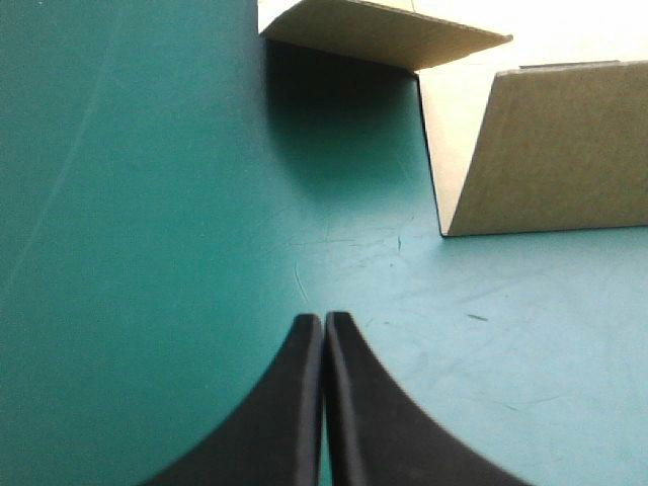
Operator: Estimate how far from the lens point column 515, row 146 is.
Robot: Approximately 0.177 meters.
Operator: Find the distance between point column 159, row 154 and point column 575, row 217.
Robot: Approximately 0.182 meters.
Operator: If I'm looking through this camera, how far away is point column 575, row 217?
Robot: Approximately 0.209 meters.
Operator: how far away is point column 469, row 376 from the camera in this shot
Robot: Approximately 0.189 meters.
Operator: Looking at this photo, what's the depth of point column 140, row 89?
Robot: Approximately 0.244 meters.
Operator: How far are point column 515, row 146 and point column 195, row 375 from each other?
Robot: Approximately 0.143 meters.
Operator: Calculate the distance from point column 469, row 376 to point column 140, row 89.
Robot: Approximately 0.196 meters.
